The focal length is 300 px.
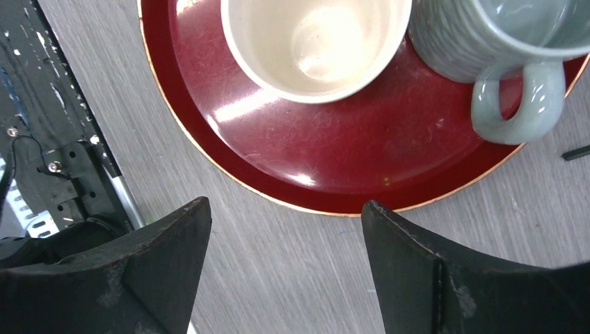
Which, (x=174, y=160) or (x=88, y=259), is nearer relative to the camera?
(x=88, y=259)

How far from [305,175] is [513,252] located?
0.586 feet

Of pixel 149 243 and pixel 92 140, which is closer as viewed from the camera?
pixel 149 243

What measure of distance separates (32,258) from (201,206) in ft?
0.47

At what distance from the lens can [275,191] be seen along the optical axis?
23.8 cm

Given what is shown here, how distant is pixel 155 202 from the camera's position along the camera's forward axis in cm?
27.9

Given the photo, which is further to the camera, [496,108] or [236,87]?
[236,87]

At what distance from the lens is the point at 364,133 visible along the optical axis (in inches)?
9.26

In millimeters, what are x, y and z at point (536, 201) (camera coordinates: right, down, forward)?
(188, 24, 229)

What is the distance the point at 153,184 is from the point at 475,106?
0.871 feet

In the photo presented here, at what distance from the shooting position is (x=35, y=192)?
285 millimetres

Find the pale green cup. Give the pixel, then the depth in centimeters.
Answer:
(449, 38), 16.4 centimeters

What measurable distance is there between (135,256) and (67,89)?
26.5 centimetres

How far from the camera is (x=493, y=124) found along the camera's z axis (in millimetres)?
180

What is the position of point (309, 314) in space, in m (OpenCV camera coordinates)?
(0.017, 0.133, 0.279)

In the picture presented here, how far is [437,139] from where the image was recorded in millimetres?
228

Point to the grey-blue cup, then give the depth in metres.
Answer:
(501, 42), 0.136 metres

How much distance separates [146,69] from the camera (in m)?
0.25

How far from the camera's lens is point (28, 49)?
26.5 centimetres
